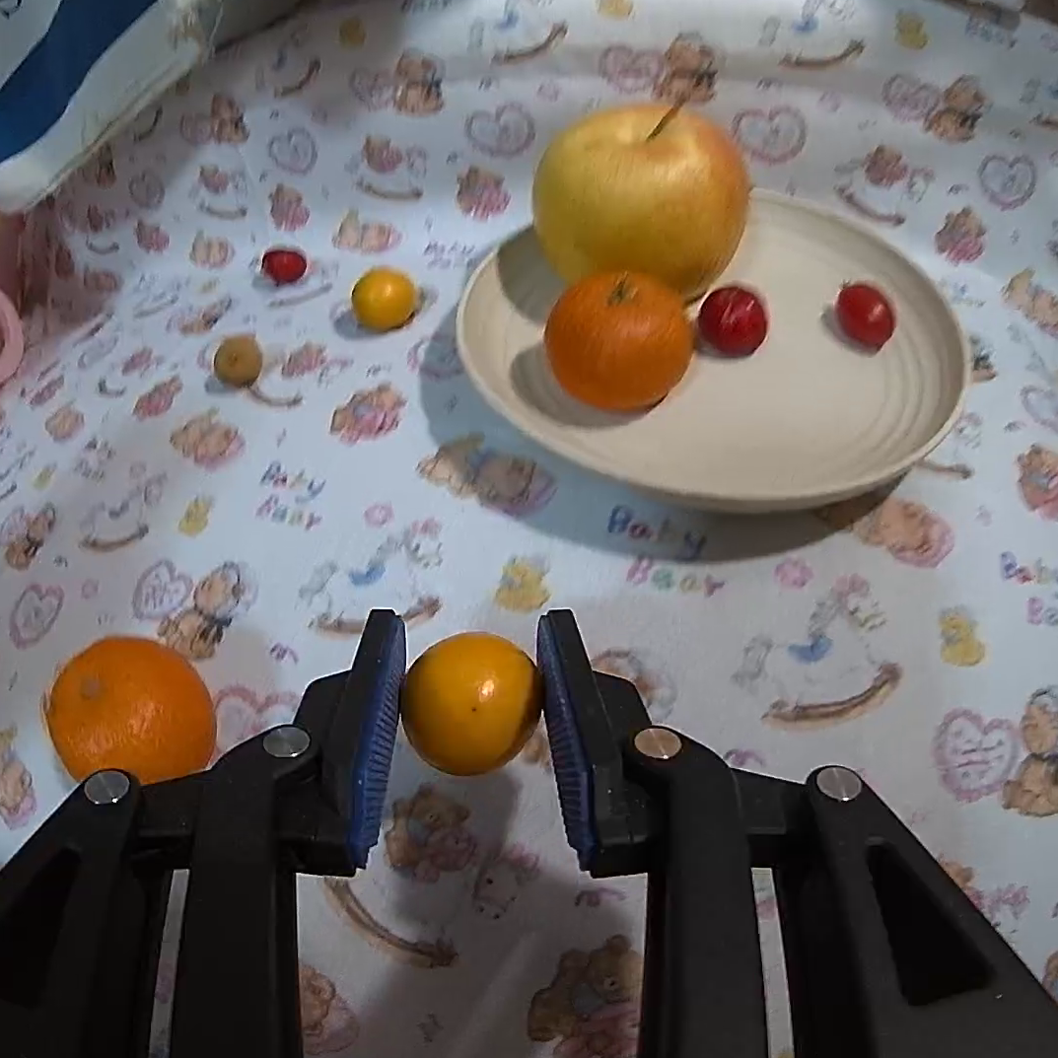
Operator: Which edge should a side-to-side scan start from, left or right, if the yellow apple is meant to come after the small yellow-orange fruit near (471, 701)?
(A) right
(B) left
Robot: B
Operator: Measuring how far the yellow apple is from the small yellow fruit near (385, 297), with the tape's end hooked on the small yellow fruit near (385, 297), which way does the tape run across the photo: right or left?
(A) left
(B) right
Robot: B
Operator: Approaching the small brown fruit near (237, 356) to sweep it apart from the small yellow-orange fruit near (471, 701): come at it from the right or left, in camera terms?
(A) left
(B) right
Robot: B
